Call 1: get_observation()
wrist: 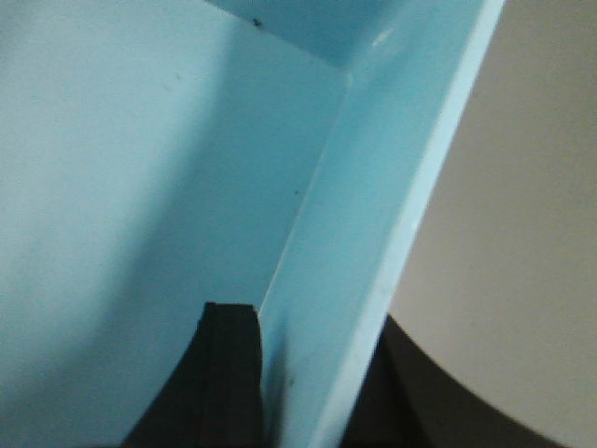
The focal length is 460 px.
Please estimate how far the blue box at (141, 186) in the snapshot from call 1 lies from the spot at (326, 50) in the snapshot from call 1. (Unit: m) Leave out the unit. 0.09
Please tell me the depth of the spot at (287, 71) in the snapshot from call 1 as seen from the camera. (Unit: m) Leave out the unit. 0.18
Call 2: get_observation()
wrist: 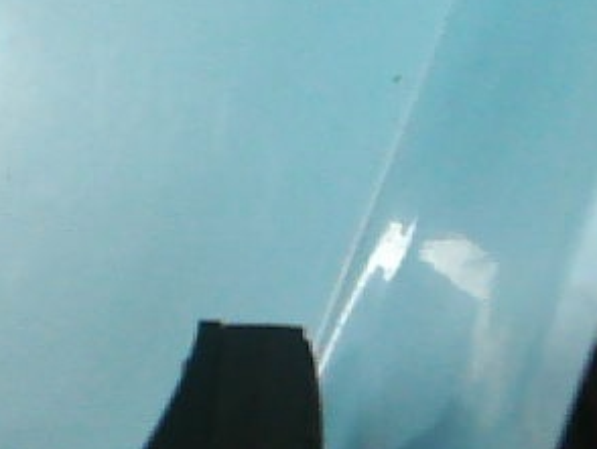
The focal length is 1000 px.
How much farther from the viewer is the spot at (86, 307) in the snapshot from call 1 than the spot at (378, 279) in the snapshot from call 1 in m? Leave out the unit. 0.08
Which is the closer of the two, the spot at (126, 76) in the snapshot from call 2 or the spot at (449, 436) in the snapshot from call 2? spot at (449, 436) in the snapshot from call 2
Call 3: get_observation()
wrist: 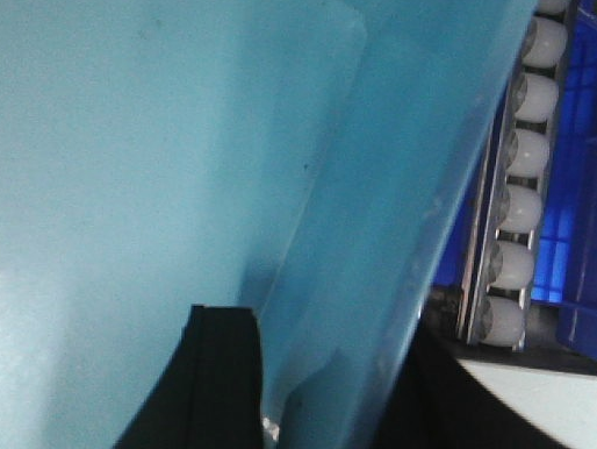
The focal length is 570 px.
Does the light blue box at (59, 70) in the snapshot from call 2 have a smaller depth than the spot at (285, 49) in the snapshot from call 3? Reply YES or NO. YES
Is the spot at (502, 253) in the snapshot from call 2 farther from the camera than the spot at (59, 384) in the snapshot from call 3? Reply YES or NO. NO
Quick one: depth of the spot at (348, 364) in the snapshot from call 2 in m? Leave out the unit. 0.18
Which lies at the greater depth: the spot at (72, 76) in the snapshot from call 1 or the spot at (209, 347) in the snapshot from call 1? spot at (72, 76) in the snapshot from call 1
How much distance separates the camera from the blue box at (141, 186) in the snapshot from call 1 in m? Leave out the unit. 0.16
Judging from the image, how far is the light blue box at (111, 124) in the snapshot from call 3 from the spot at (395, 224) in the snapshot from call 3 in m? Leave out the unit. 0.11
